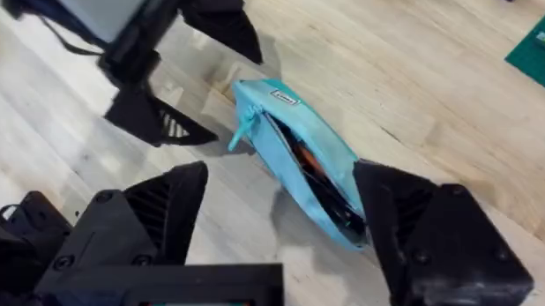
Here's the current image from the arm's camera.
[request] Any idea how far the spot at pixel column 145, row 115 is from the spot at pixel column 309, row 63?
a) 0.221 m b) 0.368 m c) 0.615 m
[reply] a)
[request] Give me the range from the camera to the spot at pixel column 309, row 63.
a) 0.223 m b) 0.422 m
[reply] b)
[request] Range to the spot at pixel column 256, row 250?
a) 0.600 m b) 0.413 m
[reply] b)
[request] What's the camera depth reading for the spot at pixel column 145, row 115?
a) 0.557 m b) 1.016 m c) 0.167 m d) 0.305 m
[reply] d)
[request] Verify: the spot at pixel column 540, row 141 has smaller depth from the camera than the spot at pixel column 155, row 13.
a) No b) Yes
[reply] a)
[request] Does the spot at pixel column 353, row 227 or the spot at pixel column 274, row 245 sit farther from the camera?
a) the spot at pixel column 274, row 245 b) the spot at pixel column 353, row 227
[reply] a)
